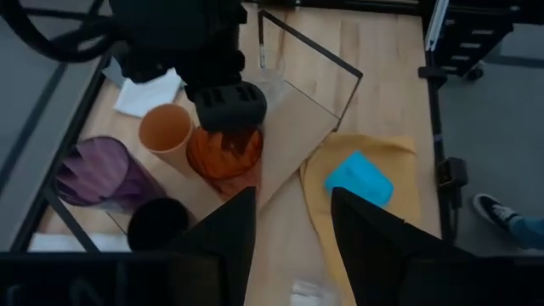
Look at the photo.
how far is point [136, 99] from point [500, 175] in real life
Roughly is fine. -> Around 178 centimeters, point to point.
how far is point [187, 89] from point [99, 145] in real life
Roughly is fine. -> Around 17 centimeters, point to point.
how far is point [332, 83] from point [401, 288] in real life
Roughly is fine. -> Around 59 centimeters, point to point.
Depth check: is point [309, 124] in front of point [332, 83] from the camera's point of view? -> Yes.
